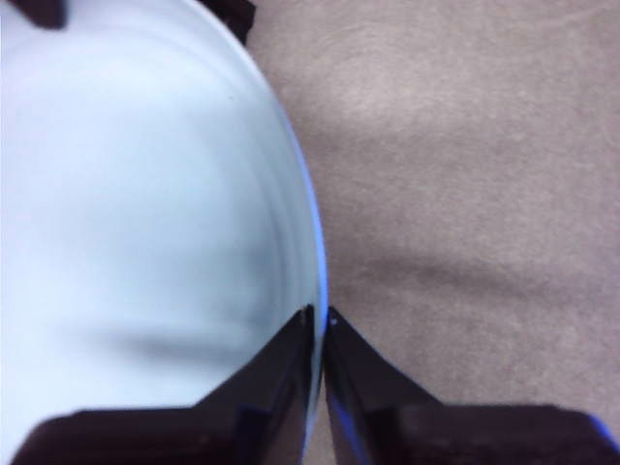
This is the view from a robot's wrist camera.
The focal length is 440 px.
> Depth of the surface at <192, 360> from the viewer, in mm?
175mm, roughly.
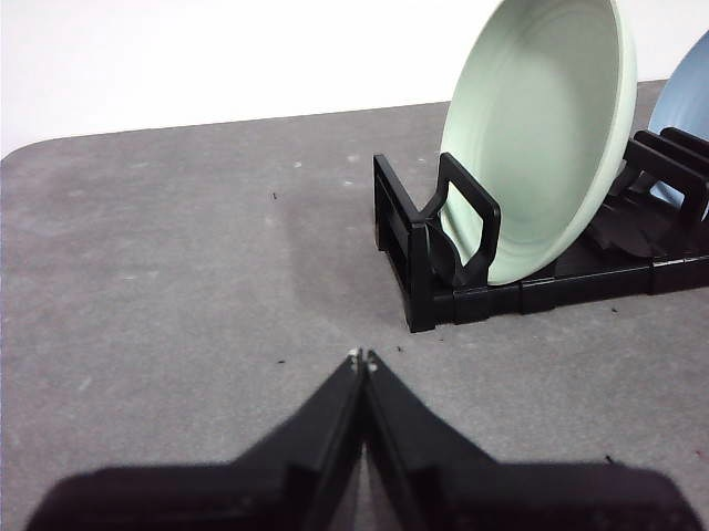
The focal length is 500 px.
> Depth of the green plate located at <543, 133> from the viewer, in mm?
331mm, roughly.
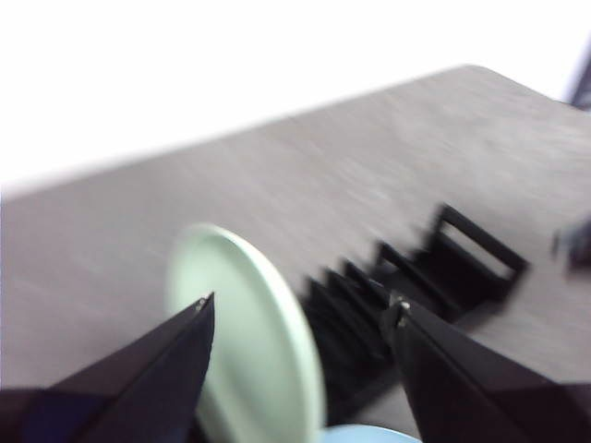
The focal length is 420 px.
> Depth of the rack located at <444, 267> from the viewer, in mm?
535mm, roughly.
